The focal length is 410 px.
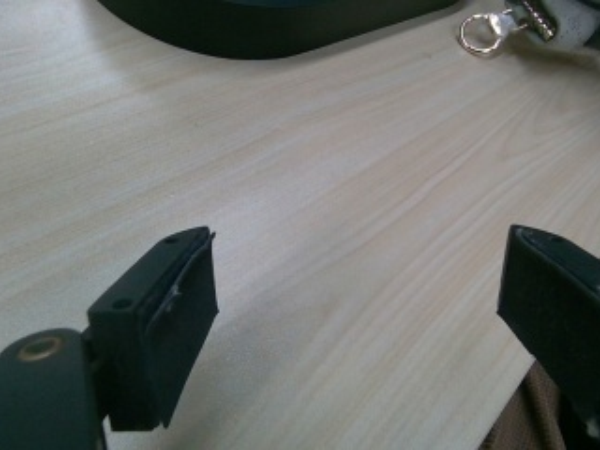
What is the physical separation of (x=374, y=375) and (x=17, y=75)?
17.9 centimetres

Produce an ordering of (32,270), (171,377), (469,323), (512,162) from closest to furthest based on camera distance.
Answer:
(171,377), (32,270), (469,323), (512,162)

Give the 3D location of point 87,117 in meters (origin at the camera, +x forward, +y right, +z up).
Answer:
(0.164, -0.084, 0.043)

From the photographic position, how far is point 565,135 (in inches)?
9.77

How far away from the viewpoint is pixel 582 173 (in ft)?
0.763

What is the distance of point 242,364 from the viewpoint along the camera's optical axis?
0.437 feet

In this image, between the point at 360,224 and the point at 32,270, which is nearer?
the point at 32,270

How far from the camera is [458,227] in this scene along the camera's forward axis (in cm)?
18.6

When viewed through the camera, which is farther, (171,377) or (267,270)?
(267,270)

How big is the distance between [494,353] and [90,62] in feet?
0.679

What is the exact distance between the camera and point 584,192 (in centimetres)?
22.4

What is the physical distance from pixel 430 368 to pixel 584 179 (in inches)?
6.51

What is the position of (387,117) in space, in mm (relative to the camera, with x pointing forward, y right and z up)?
(212, 46, 56)

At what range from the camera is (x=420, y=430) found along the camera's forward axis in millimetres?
136

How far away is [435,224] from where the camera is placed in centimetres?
18.3

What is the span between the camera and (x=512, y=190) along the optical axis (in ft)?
0.686

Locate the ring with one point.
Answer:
(484,29)

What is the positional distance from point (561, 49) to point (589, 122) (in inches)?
2.12
